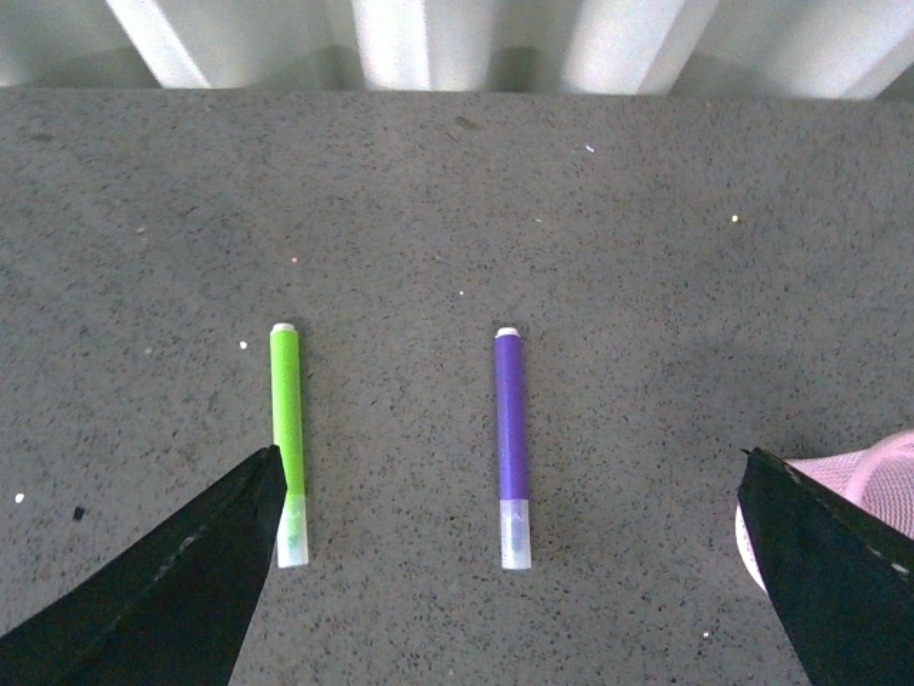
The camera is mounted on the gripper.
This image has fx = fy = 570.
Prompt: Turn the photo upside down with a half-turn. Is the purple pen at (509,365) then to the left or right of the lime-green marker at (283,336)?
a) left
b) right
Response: a) left

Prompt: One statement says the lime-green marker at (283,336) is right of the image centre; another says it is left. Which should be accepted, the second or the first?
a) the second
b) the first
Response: a) the second

